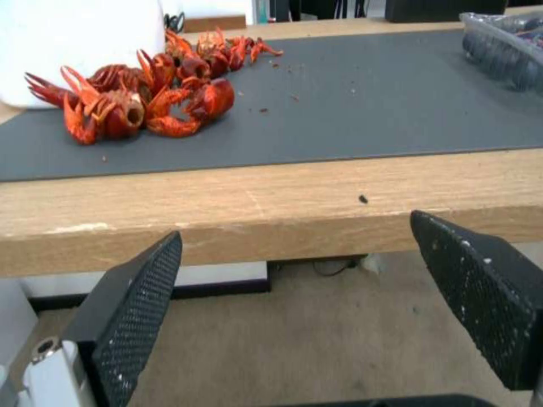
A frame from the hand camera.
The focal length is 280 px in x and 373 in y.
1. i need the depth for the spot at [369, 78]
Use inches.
12.2 inches
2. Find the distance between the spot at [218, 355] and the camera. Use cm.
93.0 centimetres
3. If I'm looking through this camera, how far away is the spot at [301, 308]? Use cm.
103.8 centimetres
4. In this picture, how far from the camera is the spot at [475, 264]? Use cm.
8.2 centimetres
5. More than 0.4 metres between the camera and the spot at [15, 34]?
no
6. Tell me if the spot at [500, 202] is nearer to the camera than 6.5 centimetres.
no
